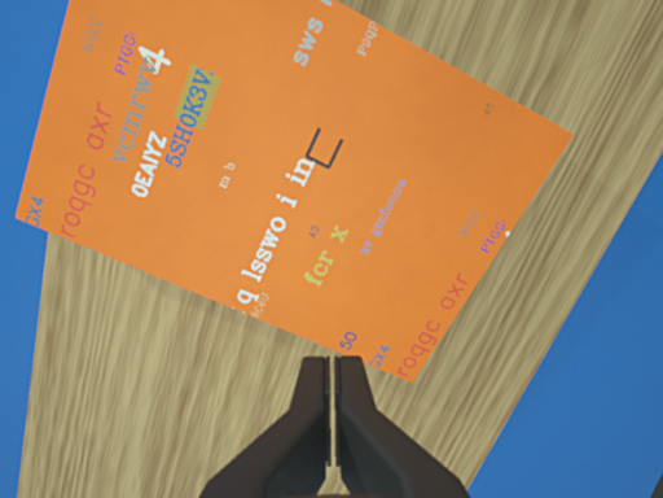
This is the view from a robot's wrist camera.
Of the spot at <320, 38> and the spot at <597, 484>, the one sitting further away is the spot at <597, 484>.
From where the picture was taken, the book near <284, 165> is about 7.8 in away.
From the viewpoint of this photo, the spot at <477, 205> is 8.1 in away.
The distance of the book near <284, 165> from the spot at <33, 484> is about 12.3 in.
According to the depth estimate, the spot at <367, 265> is 8.5 in from the camera.
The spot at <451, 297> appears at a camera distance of 8.7 in.
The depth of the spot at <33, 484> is 12.0 in.
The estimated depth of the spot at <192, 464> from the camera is 11.9 in.
